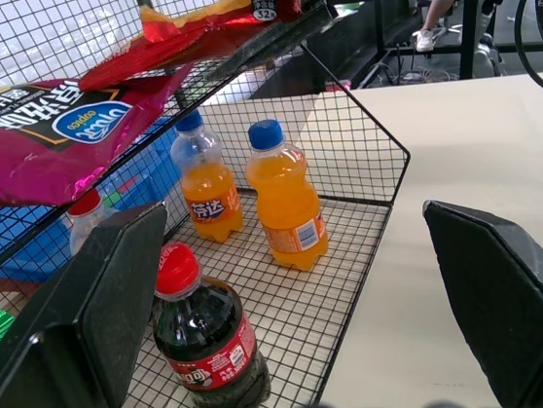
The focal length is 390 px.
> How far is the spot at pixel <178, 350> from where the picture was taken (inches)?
9.2 inches
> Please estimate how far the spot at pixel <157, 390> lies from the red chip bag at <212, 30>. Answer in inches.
11.0 inches
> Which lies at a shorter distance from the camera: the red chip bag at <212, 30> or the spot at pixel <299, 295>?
the red chip bag at <212, 30>
